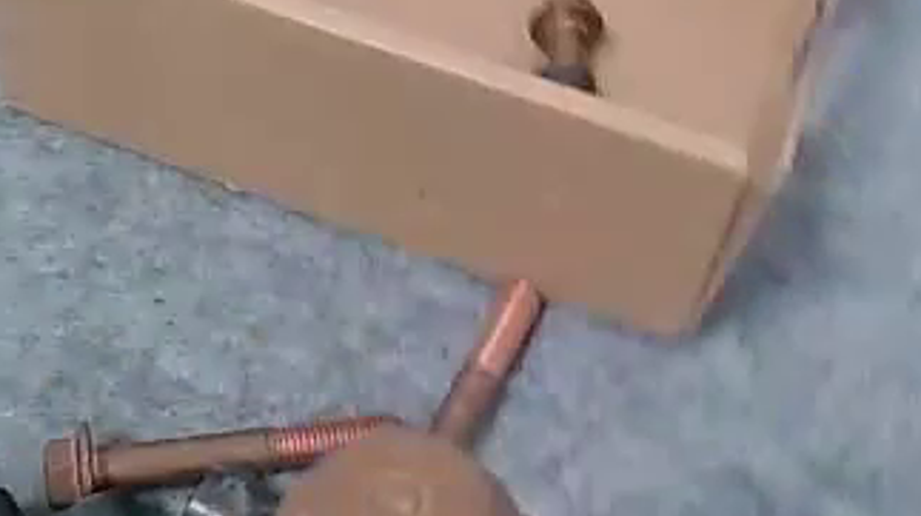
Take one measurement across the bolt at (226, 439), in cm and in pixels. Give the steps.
True span ≈ 6.8 cm
Opposite edges: (45, 471), (365, 416)
Apparent span = √((365 − 45)² + (471 − 416)²) = 325 px
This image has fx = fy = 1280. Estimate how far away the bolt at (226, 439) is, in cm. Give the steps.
Depth = focal length × true span / apparent span = 1280 × 6.8 / 325 = 26.8 cm
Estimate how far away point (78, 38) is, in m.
0.30
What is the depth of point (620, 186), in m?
0.27
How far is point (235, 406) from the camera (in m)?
0.29
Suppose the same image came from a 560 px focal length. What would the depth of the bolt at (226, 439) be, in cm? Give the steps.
Depth = focal length × true span / apparent span = 560 × 6.8 / 325 = 11.7 cm
